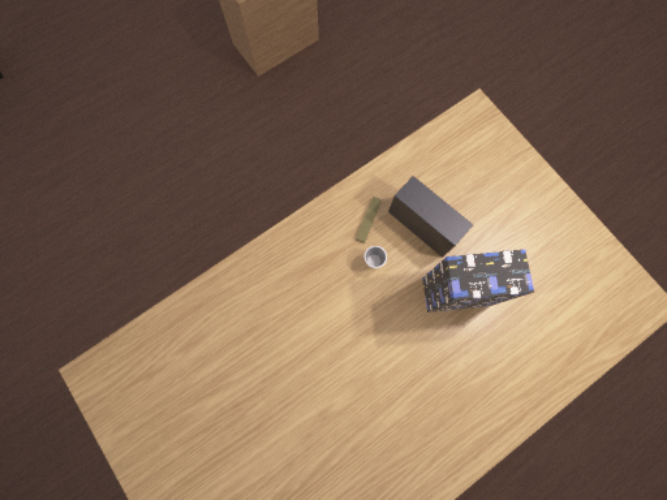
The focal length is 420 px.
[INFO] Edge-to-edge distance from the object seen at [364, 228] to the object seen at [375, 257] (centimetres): 3.3
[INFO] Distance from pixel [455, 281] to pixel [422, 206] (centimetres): 24.1
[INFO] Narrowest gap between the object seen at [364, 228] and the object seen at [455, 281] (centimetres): 17.7
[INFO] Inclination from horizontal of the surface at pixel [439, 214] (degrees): 0
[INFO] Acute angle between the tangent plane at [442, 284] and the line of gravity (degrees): 0
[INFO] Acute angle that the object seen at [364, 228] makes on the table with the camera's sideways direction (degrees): 68
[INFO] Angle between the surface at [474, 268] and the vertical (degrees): 90
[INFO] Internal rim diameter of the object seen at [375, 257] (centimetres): 5.2
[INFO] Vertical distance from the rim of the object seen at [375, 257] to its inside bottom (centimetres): 4.7
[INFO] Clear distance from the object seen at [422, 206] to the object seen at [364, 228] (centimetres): 2.7
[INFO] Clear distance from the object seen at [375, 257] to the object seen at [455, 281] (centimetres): 10.5
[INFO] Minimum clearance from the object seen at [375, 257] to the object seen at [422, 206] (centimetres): 10.2
